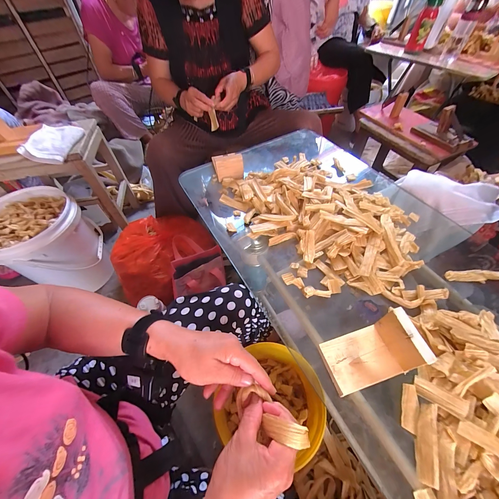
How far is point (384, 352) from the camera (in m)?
0.30
